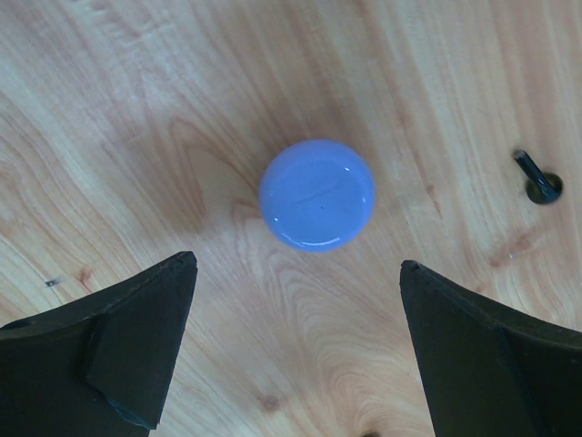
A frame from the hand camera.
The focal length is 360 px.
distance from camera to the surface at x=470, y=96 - 0.15 metres
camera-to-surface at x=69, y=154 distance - 0.14 metres
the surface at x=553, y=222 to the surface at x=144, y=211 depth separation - 0.03 metres
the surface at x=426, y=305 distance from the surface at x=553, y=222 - 0.12 metres
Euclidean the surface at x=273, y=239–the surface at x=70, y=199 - 0.09 metres
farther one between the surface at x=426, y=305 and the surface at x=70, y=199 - The surface at x=70, y=199
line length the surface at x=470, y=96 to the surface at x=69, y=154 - 0.17 metres
